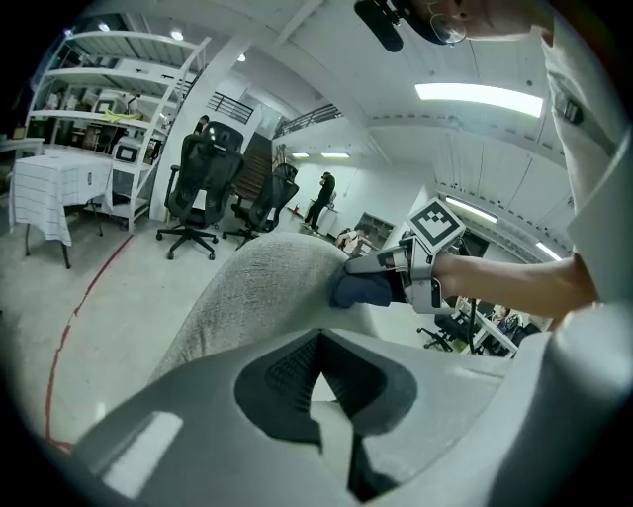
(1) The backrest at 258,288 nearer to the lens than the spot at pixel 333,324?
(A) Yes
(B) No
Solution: A
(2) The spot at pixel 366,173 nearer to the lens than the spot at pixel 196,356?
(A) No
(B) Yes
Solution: A
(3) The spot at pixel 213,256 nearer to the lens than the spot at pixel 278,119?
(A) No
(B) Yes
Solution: B
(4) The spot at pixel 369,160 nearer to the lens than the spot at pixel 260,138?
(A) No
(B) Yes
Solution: B
